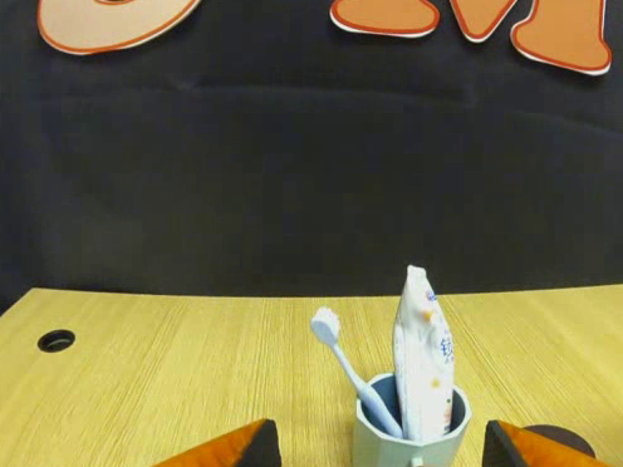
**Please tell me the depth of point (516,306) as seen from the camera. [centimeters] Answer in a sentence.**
From where the picture was taken, point (516,306) is about 55 centimeters away.

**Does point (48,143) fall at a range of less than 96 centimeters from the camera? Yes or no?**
yes

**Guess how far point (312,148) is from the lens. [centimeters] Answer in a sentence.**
The camera sees point (312,148) at a depth of 50 centimeters.

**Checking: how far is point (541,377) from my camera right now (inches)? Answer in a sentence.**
Looking through the camera, point (541,377) is about 15 inches away.

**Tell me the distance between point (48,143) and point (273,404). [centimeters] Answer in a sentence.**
From point (48,143) to point (273,404) it is 49 centimeters.

